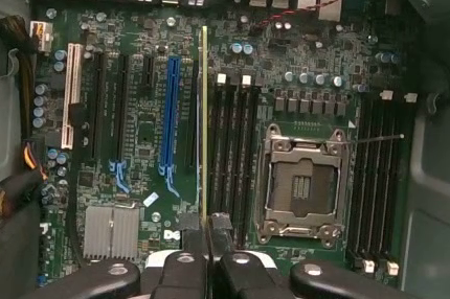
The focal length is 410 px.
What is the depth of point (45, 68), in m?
0.347
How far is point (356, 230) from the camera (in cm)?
35.2
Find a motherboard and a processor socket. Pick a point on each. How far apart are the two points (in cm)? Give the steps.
Motherboard: at (294, 102), depth: about 34.2 cm
Processor socket: at (301, 178), depth: about 34.9 cm
Offset in the image plane: about 6.5 cm
Depth offset = 34.9 - 34.2 = 0.7 cm
Total distance = sqrt(offset in the image plane^2 + depth offset^2) = sqrt(6.5^2 + 0.7^2) = 6.5 cm
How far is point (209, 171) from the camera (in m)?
0.349
